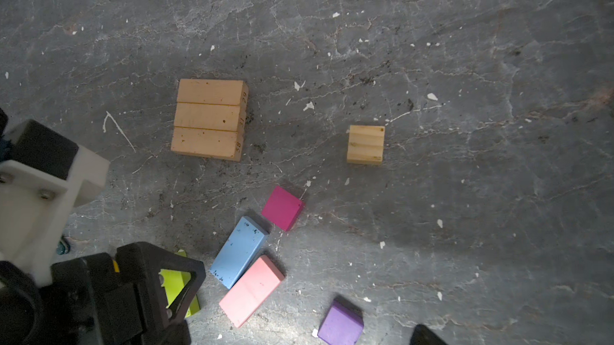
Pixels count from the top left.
> Supposing the image were spun a quarter turn twice, would the light blue block near (248, 238) lie to the right or left of the purple block near (343, 325)? Return JSON.
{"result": "right"}
> To bring the light blue block near (248, 238) and the gripper together by moving only the light blue block near (248, 238), which way should it go in the camera view: left or right? Return JSON.
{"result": "right"}
